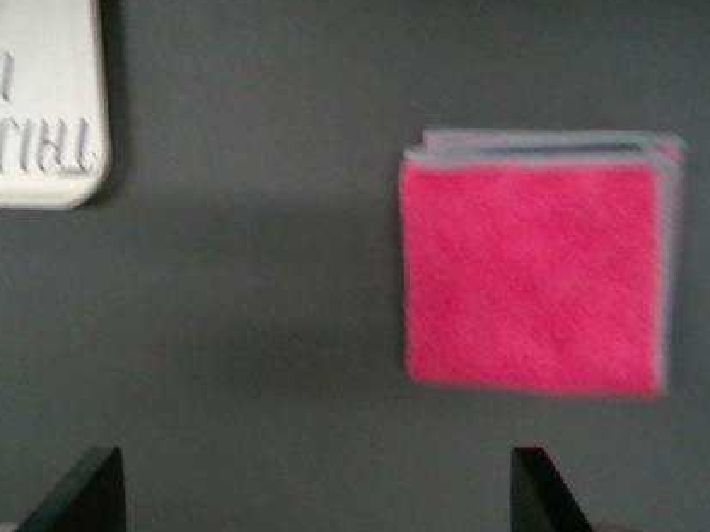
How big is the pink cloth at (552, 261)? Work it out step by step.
Real span ≈ 12.4 cm
Endpoints: (403, 258), (674, 265)
Span in the image = √((674 − 403)² + (265 − 258)²) = 271 px
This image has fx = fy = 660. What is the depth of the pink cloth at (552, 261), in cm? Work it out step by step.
Distance from the camera = focal length × real span / span in the image = 660 × 12.4 / 271 = 30.2 cm
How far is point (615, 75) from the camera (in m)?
0.296
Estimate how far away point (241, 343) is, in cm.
36.8
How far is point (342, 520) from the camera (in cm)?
37.5
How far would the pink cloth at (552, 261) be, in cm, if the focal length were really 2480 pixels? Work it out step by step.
Distance from the camera = focal length × real span / span in the image = 2480 × 12.4 / 271 = 113.5 cm
